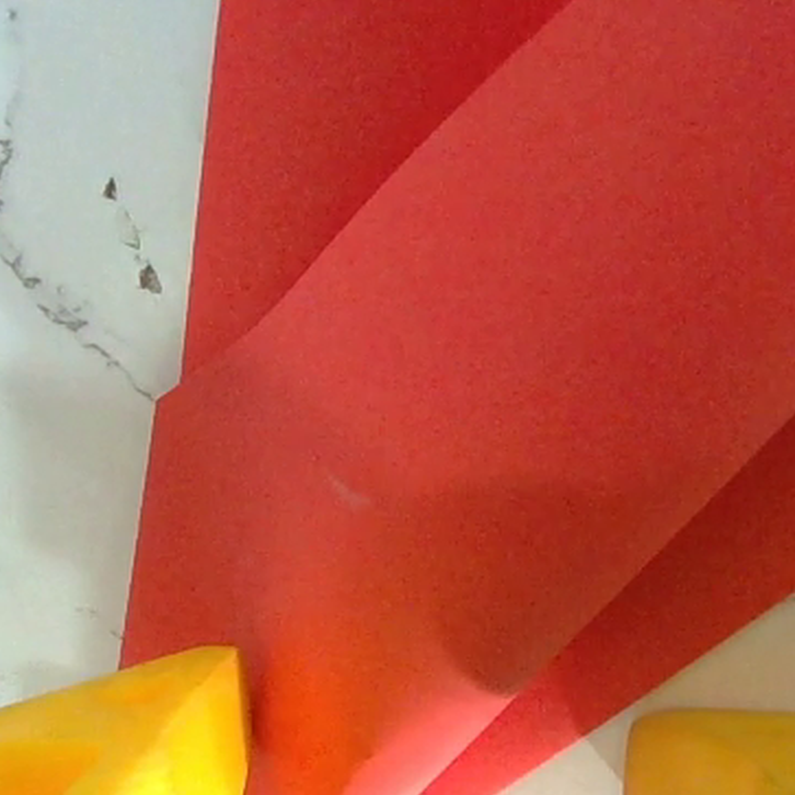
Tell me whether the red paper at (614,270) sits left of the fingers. No.
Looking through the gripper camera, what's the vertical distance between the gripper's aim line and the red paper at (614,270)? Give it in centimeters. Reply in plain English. Jog 5.2 cm up.
